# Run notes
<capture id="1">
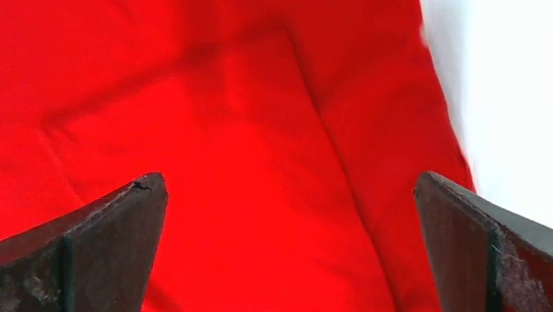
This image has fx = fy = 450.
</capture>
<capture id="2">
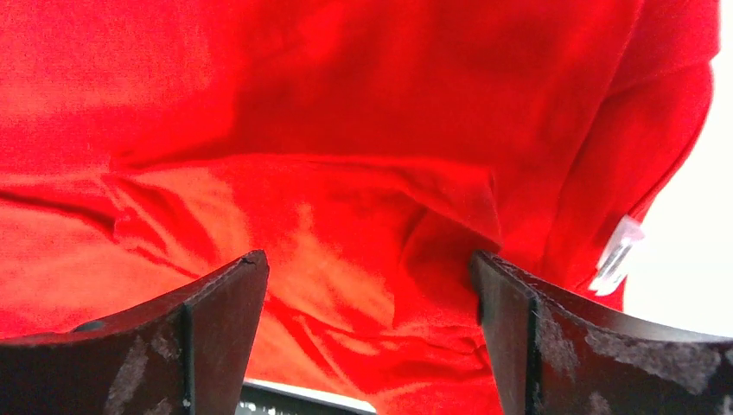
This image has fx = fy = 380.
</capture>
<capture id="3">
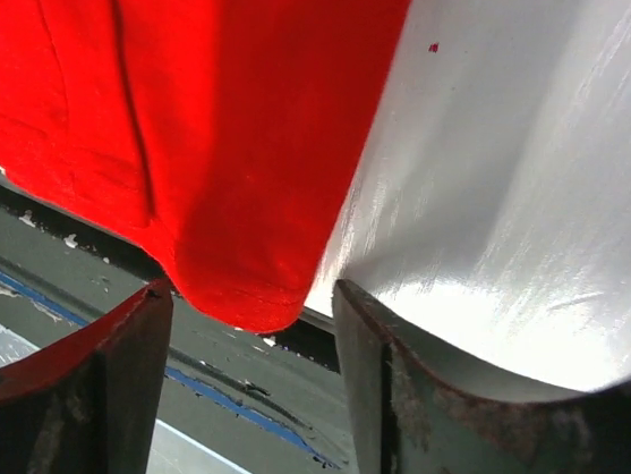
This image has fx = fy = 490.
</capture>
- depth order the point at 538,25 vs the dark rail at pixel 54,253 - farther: the dark rail at pixel 54,253
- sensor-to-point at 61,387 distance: 6.7 centimetres
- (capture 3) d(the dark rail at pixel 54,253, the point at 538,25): 20.6 centimetres
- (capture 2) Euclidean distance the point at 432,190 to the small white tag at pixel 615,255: 8.0 centimetres
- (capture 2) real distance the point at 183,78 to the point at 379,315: 12.9 centimetres
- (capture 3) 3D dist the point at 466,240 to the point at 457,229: 0.4 centimetres
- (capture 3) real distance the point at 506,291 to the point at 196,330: 12.4 centimetres
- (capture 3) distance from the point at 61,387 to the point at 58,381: 0.3 centimetres
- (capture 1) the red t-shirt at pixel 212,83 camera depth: 24.8 centimetres
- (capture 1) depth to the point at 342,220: 26.7 centimetres
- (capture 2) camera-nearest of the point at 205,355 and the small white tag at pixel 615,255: the point at 205,355
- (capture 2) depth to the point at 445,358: 18.7 centimetres
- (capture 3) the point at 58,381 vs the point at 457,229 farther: the point at 457,229
